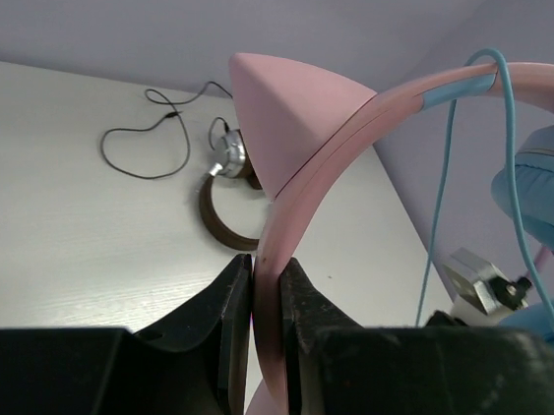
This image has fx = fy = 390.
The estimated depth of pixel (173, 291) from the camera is 19.4 inches.
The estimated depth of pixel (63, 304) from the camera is 16.4 inches.
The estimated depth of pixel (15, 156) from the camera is 18.5 inches.
